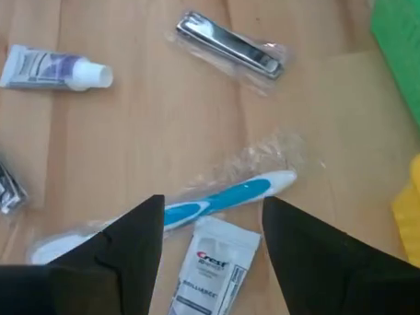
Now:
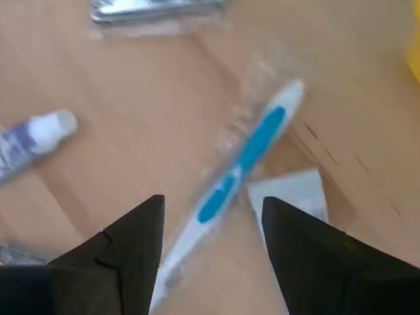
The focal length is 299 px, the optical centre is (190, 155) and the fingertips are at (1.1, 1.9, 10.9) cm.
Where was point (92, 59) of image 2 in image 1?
[155, 50]
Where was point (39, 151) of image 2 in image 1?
[69, 83]
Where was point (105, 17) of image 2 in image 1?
[185, 30]
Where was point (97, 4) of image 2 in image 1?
[187, 19]
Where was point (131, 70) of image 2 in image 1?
[177, 76]
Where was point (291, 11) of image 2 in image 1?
[317, 118]
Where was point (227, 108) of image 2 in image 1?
[227, 153]
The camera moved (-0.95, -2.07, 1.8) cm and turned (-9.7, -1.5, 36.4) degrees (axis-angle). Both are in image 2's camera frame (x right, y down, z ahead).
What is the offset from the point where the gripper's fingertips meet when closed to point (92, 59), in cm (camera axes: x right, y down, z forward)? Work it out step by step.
Same point in image 1: (155, 50)
Lens distortion: small
Without the rotation = (155, 50) rotated by (9.7, 1.5, -36.4) degrees = (85, 36)
Shift in y = 36 − 59 = -23 px
Pixels from centre = 36 − 155 = -119 px
Depth = (focal length × move down − pixels from centre × move ahead) / shift = (299 × (-2.07) − (-119) × 1.8) / (-23) = (-618.93 − (-214.2)) / (-23) = -404.73 / (-23) = 17.6 cm
Right of the camera = (x − centre x) × depth / focal length = (92 − 190) × 17.6 / 299 = -5.8 cm
Down from the camera = (y − centre y) × depth / focal length = (59 − 155) × 17.6 / 299 = -5.7 cm
From the fingertips = (right, down, depth) − fingertips = (-5.8, -5.7, 17.6) − (1.1, 1.9, 10.9) = (-6.9, -7.6, 6.7) cm
Would the fingertips close on that exact spot? no
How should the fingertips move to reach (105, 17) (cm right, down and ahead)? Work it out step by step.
Same point in image 1: (185, 30)
Lens distortion: small
Without the rotation = (185, 30) rotated by (9.7, 1.5, -36.4) degrees = (97, -2)
Shift in y = -2 − 17 = -19 px
Pixels from centre = -2 − 155 = -157 px
Depth = (focal length × move down − pixels from centre × move ahead) / shift = (299 × (-2.07) − (-157) × 1.8) / (-19) = (-618.93 − (-282.6)) / (-19) = -336.33 / (-19) = 17.7 cm
Right of the camera = (x − centre x) × depth / focal length = (105 − 190) × 17.7 / 299 = -5.0 cm
Down from the camera = (y − centre y) × depth / focal length = (17 − 155) × 17.7 / 299 = -8.2 cm
From the fingertips = (right, down, depth) − fingertips = (-5.0, -8.2, 17.7) − (1.1, 1.9, 10.9) = (-6.1, -10.1, 6.8) cm
Would the fingertips close on that exact spot? no
